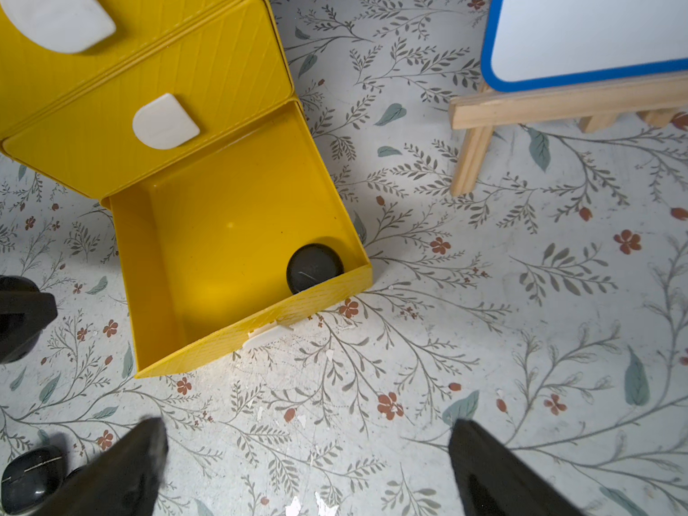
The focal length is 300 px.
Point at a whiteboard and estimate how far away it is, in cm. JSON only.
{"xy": [553, 42], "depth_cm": 16.9}
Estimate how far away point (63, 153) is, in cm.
20.8
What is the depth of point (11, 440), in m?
0.31
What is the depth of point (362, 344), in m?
0.25
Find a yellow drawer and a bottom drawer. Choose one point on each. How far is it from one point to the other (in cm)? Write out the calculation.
Yellow drawer: pixel (220, 67), depth: about 19.6 cm
Bottom drawer: pixel (214, 222), depth: about 31.2 cm
Difference in the image plane: about 8.9 cm
Depth difference = 31.2 - 19.6 = 11.6 cm
Total distance = sqrt(difference in the image plane^2 + depth difference^2) = sqrt(8.9^2 + 11.6^2) = 14.6 cm
